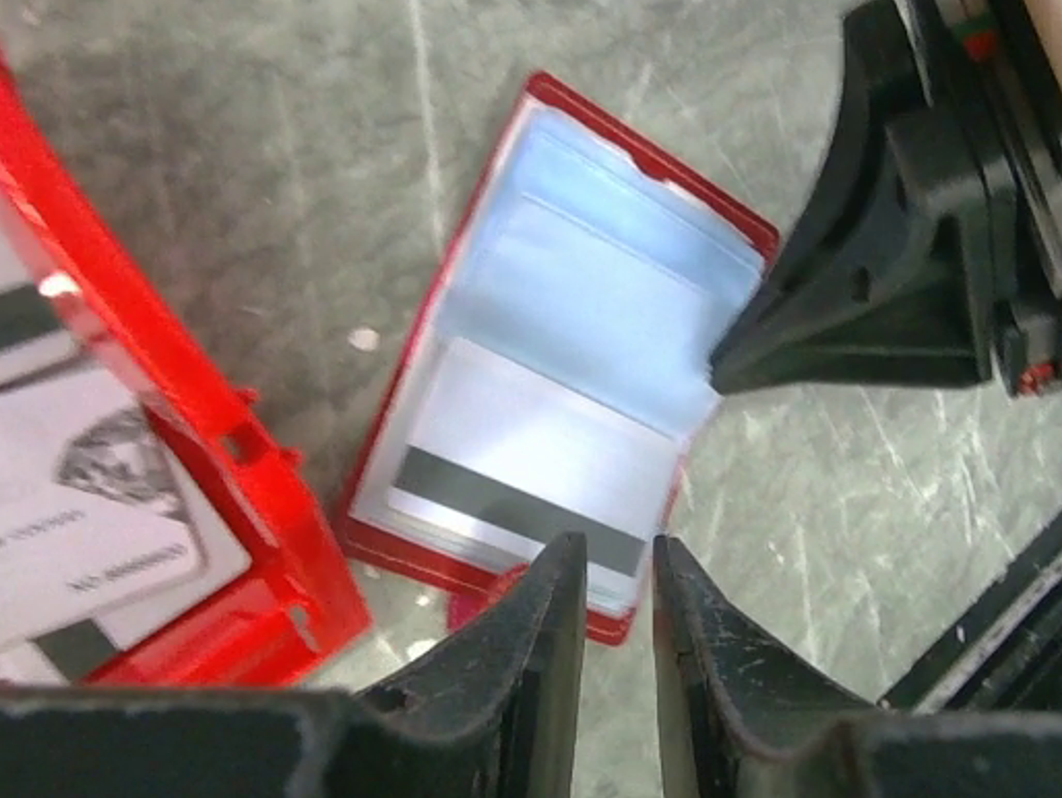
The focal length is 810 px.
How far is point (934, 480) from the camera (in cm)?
35.7
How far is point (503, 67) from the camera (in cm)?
26.0
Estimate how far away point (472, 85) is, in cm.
25.4
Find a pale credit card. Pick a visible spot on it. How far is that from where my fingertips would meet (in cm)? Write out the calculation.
Where the fingertips would meet: at (633, 554), depth ~ 14.9 cm
Pale credit card: at (79, 528), depth ~ 19.1 cm
Ahead = object depth - fingertip depth = 19.1 - 14.9 = 4.2 cm
Right of the fingertips ~ -13.1 cm
Down from the fingertips ~ -0.1 cm
Total distance = sqrt(ahead**2 + right**2 + down**2) = sqrt(4.2**2 + (-13.1)**2 + (-0.1)**2) = 13.8 cm
